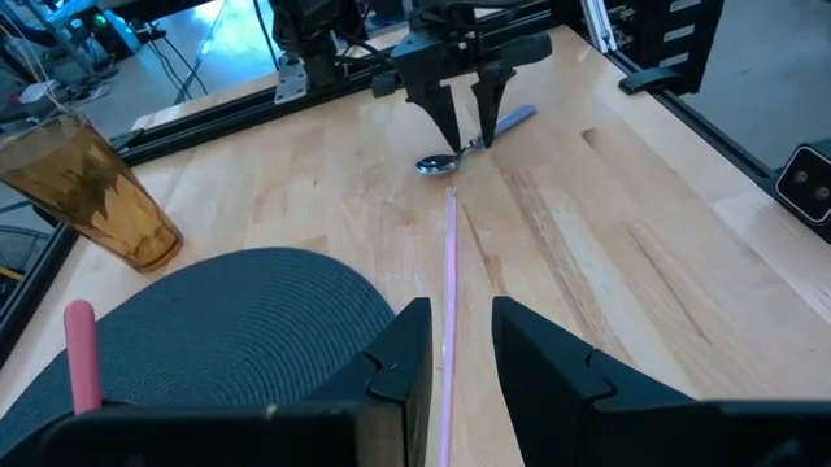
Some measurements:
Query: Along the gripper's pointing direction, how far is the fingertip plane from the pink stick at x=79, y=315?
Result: About 138 mm.
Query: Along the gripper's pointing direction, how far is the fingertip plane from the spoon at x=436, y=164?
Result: About 354 mm.
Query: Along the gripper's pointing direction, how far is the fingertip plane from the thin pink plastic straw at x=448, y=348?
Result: About 171 mm.
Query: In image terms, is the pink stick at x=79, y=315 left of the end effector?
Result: Yep
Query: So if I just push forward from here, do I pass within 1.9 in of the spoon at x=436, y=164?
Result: Yep
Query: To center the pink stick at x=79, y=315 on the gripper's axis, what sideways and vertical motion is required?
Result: 230 mm to the left; 84 mm down.
